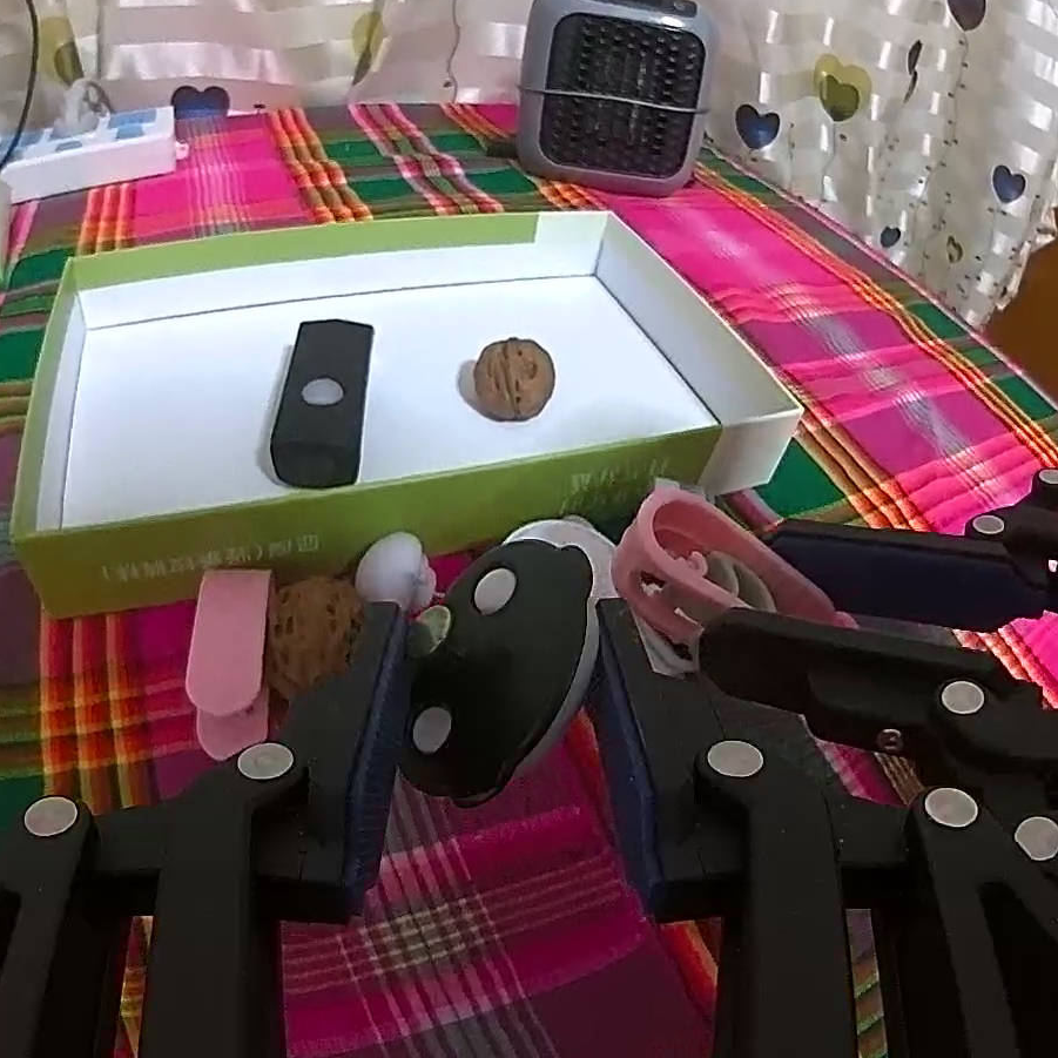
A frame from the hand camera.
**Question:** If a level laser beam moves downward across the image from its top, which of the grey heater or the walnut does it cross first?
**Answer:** The grey heater

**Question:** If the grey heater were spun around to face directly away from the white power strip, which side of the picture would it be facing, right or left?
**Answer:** Right

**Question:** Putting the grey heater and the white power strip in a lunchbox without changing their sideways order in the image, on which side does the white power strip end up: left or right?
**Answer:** Left

